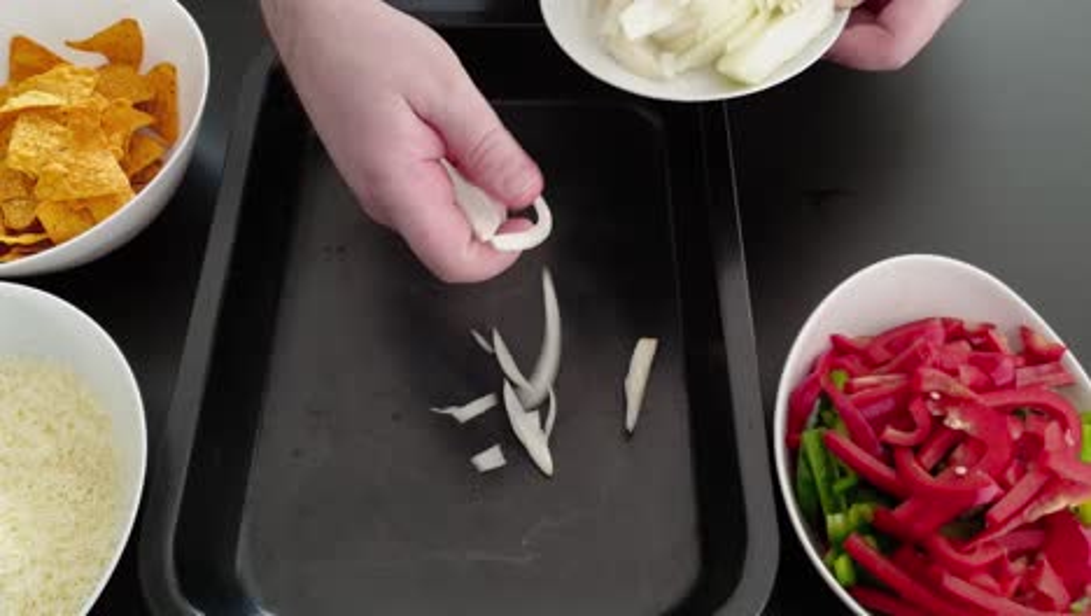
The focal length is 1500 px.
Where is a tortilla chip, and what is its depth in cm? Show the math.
Location: (80, 176)
Opposite edges: (36, 185), (122, 171)
Size in the image = √((122 - 36)² + (185 - 171)²) = 87 px
Actual size ≈ 4.3 cm
Distance from the camera = focal length × actual size / size in the image = 1500 × 4.3 / 87 = 74.1 cm
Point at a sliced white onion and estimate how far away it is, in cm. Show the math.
Location: (546, 346)
Opposite edges: (537, 407), (551, 274)
Size in the image = √((551 - 537)² + (407 - 274)²) = 134 px
Actual size ≈ 6.6 cm
Distance from the camera = focal length × actual size / size in the image = 1500 × 6.6 / 134 = 73.9 cm
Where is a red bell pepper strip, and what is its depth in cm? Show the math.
Location: (1038, 404)
Opposite edges: (982, 395), (1082, 430)
Size in the image = √((1082 - 982)² + (430 - 395)²) = 106 px
Actual size ≈ 4.7 cm
Distance from the camera = focal length × actual size / size in the image = 1500 × 4.7 / 106 = 66.5 cm
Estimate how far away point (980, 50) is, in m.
0.858
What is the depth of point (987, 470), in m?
0.633
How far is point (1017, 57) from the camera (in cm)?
85.5
